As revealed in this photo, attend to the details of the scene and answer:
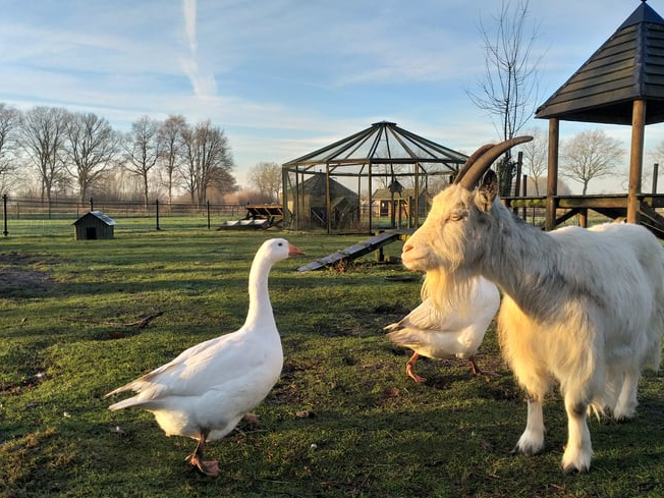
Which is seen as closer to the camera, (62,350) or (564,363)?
(564,363)

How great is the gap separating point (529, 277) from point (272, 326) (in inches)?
71.5

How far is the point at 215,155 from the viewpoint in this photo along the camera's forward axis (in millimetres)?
67209

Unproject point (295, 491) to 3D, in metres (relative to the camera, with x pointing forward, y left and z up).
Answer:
(2.84, 0.21, -1.43)

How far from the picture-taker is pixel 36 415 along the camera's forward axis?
3.72 m

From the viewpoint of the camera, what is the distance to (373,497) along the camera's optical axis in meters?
2.79

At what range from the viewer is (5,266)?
39.0 feet

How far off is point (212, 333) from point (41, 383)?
1.96m

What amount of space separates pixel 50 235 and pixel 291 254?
2096cm

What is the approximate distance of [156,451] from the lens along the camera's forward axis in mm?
3272

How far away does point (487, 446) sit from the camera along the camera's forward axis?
3325mm

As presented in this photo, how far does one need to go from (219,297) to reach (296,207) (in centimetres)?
1608

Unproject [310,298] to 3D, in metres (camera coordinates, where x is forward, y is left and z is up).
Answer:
(8.04, 0.37, -0.84)

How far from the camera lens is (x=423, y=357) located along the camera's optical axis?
534 centimetres

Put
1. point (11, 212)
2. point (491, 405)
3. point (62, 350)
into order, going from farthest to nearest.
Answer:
1. point (11, 212)
2. point (62, 350)
3. point (491, 405)

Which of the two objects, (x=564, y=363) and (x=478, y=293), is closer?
(x=564, y=363)

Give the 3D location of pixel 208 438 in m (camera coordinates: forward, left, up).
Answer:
(3.16, 0.81, -1.24)

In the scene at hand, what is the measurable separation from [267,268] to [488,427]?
209 cm

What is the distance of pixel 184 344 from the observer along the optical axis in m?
5.51

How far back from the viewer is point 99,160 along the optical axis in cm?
6136

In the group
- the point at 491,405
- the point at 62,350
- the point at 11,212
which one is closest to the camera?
the point at 491,405

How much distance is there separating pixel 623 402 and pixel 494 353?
185 centimetres

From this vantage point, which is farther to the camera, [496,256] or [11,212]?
[11,212]
